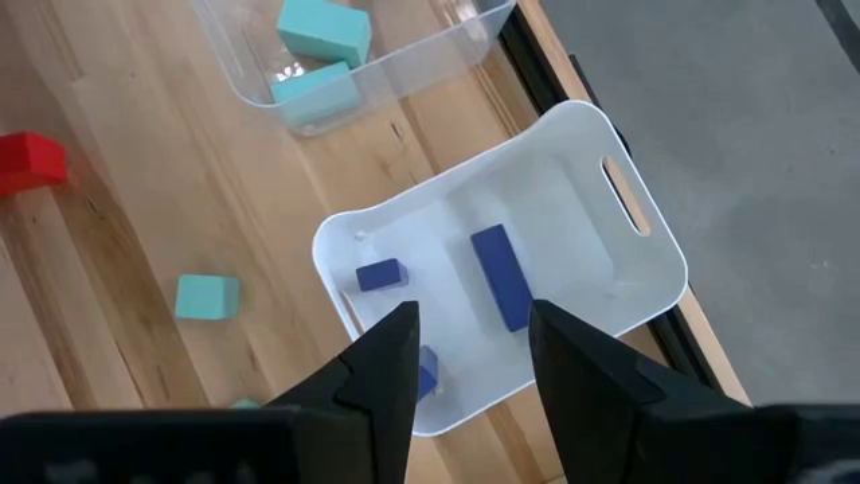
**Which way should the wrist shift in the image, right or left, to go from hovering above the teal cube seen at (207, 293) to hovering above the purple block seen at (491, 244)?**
Right

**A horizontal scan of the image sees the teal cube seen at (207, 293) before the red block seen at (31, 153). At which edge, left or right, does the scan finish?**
Left

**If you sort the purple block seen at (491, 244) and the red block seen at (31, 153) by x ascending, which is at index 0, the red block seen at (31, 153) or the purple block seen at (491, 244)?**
The red block

